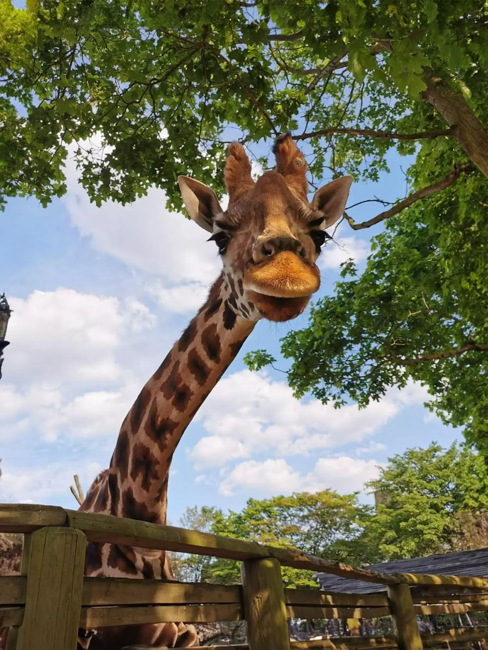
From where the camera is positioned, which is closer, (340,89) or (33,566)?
(33,566)

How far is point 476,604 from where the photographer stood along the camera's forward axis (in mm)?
6637

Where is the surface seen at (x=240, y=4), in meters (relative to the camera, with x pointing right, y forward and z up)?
(-0.05, 6.41, 3.97)

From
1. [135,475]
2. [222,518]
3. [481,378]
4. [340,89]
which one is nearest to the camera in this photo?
[135,475]

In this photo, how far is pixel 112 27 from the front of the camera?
7.95 metres

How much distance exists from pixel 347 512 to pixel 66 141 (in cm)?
3397

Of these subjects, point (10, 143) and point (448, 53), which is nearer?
point (448, 53)

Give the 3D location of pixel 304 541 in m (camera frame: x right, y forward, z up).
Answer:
(4.09, 35.12, -14.66)

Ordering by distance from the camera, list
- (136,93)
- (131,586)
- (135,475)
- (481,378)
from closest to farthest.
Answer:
(131,586), (135,475), (136,93), (481,378)

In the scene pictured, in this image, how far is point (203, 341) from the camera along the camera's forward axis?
3932mm

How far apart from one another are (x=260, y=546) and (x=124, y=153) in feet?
21.0

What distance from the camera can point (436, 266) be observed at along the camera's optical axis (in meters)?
11.4

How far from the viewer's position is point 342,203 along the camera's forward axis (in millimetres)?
4375

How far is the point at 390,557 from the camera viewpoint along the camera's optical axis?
33562 mm

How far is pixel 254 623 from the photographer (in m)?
2.86

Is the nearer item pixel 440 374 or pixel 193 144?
pixel 193 144

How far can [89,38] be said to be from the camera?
7164mm

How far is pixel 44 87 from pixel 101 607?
790cm

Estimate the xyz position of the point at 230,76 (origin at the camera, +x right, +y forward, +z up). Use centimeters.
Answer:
(-19, 722, 346)

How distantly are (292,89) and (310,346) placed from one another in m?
5.80

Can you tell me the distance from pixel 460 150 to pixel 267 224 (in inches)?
264

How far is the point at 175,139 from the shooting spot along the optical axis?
791 centimetres

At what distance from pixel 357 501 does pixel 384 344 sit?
1099 inches
